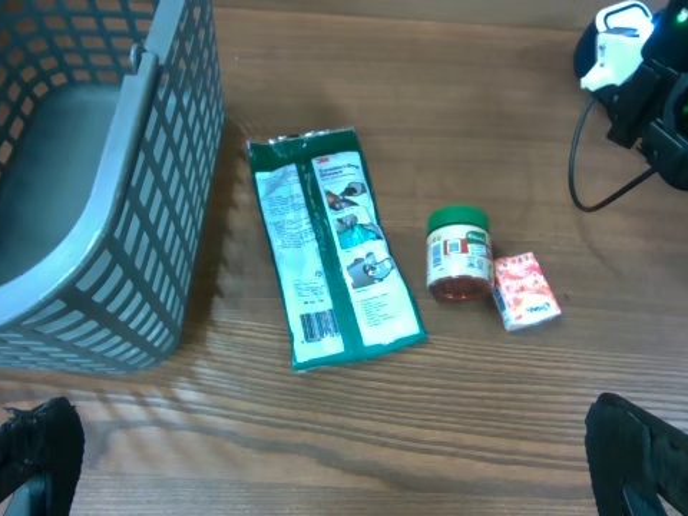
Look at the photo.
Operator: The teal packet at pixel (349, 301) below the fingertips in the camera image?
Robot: nope
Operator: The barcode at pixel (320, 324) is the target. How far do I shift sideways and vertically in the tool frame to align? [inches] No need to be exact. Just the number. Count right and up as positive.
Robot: (-1, -8)
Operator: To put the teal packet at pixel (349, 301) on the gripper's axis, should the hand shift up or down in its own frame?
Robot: down
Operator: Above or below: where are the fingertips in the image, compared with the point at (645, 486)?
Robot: above
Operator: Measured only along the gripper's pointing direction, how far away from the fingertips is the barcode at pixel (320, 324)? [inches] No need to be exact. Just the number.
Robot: 13
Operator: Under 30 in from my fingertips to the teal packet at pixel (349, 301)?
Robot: yep
